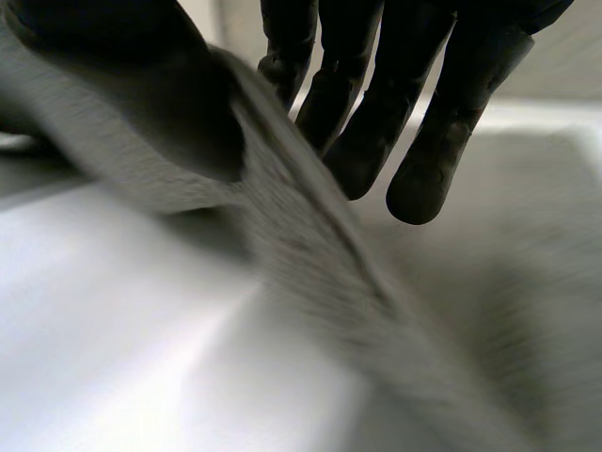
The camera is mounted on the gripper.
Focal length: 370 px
<question>ok so pixel <543, 153> and pixel <512, 404>, which one is further away from the camera in this shot</question>
<answer>Pixel <543, 153>.</answer>
<question>Say which is more distant from the camera: pixel <388, 251> or pixel <518, 398>.</question>
<answer>Pixel <388, 251>.</answer>
<question>How far does pixel <564, 329> lie from the point of view of this shot? Round it. Write numbers in words.</question>
<answer>Thirteen centimetres.</answer>
